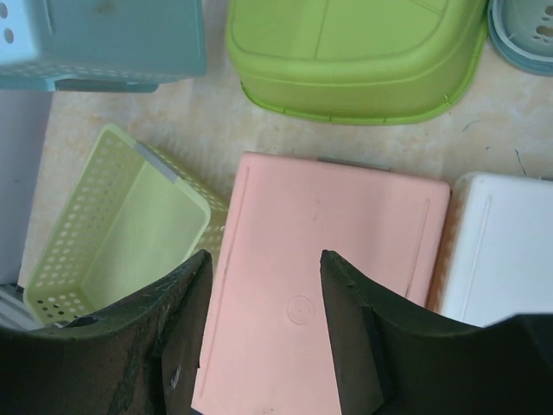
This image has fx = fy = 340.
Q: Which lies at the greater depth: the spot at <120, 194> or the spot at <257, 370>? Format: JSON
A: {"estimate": "spot at <120, 194>"}
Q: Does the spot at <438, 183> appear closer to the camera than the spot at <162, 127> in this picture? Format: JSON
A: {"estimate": true}
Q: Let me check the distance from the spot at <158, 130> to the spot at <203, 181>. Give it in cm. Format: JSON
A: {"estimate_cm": 11.7}
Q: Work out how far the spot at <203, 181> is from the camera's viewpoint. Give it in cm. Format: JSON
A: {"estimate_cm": 45.7}
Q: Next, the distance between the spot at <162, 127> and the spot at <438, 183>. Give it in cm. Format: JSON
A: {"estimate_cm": 38.8}
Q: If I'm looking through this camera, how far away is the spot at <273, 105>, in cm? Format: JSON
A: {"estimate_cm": 40.8}
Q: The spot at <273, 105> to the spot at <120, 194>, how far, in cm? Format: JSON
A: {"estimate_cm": 27.0}
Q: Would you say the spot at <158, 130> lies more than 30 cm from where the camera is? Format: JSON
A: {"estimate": true}
